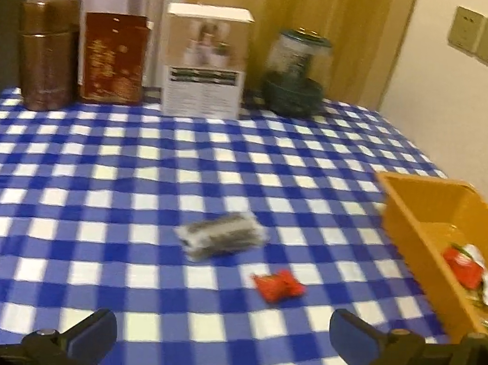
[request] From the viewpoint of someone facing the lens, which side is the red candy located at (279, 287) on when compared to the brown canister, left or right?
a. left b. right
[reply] a
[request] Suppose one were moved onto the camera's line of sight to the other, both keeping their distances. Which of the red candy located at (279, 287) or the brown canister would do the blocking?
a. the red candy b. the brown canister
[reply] a
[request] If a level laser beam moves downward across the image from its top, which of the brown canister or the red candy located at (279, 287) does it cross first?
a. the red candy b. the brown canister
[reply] b
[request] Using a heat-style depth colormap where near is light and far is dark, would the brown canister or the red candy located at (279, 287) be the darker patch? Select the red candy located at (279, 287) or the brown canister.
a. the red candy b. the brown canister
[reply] b
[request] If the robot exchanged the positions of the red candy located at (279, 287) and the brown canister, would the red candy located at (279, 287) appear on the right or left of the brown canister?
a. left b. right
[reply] a
